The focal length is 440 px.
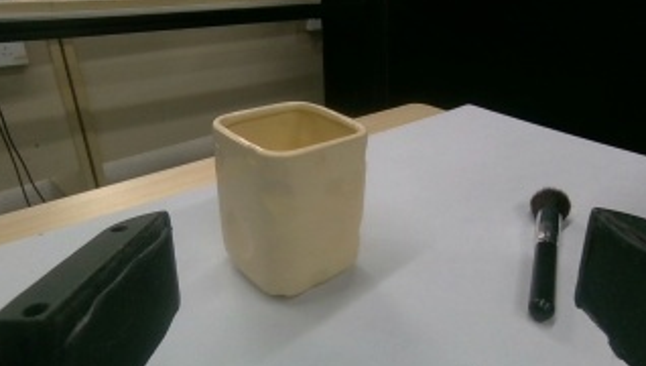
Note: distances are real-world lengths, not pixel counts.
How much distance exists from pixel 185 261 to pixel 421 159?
29.3cm

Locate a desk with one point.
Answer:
(104, 3)

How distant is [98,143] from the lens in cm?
140.9

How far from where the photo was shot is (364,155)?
283 mm

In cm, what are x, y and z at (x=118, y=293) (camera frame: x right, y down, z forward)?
(-3.3, 1.8, 7.1)

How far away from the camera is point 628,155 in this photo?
0.532m

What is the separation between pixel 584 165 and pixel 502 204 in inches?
6.27

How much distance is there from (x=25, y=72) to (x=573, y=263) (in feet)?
4.462

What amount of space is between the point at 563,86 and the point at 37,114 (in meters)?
1.393

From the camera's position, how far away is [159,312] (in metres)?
0.083

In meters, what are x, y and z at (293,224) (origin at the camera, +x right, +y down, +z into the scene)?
(-0.017, 0.025, 0.262)

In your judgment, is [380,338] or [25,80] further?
[25,80]

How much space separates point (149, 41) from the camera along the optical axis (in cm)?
140.5

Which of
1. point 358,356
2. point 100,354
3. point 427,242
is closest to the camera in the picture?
point 100,354

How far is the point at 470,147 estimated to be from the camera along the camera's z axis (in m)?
0.545

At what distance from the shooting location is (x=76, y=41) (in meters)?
1.272

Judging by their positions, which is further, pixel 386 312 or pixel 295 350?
pixel 386 312

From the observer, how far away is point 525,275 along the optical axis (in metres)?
0.325
